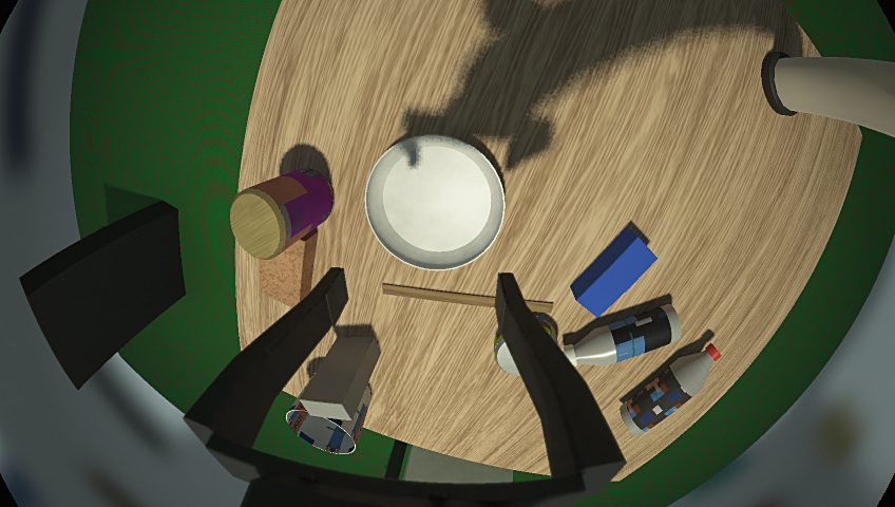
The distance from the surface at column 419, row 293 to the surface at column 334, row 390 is 16.5 cm.
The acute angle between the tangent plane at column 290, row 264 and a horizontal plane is 0 degrees.
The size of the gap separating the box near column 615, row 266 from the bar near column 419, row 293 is 3.0 cm.
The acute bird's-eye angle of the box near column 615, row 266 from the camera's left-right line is 54 degrees.
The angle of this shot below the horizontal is 65 degrees.
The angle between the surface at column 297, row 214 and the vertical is 0 degrees.
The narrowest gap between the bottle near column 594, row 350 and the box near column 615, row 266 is 3.0 cm.
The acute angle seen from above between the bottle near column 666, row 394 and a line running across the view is 57 degrees.
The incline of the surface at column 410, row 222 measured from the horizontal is 0 degrees.
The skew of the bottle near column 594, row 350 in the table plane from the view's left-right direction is 21 degrees.
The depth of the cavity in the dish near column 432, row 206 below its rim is 2.1 cm.
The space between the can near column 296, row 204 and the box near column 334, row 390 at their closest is 17.8 cm.
